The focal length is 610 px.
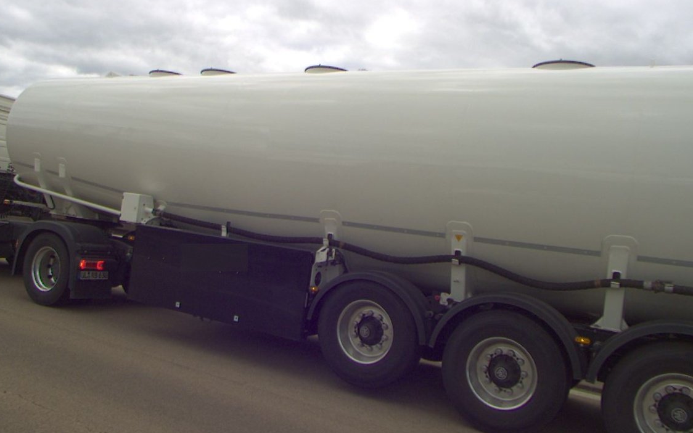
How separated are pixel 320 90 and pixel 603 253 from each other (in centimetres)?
322

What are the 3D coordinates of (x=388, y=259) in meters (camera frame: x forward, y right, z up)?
(6.29, 0.42, -0.43)

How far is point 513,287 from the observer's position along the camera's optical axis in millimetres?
5881

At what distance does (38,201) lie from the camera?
385 inches

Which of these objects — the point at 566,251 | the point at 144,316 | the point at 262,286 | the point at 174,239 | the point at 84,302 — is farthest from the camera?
the point at 144,316

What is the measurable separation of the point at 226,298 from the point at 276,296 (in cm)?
57

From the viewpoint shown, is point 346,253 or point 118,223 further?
point 118,223

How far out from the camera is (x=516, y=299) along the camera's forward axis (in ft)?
19.7

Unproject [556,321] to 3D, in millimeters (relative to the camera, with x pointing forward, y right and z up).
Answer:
(6470, 2146, -1039)

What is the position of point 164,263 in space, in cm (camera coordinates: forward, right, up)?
(703, -216, -53)

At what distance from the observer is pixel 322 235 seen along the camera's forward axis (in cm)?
648

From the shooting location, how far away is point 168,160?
24.3 feet

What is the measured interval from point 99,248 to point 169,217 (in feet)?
3.76

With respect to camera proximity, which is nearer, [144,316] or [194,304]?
[194,304]

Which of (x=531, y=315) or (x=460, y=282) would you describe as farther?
(x=460, y=282)

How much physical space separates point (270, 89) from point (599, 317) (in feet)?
13.6

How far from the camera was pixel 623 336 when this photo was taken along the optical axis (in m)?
6.58

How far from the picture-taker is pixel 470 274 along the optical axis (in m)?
5.97

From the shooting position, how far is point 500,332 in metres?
5.76

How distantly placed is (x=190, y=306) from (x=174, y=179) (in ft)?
5.18

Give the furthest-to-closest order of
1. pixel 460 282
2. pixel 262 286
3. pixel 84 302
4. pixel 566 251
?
pixel 84 302
pixel 262 286
pixel 460 282
pixel 566 251

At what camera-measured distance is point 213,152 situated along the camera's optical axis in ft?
23.1

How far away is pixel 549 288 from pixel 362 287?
1788mm
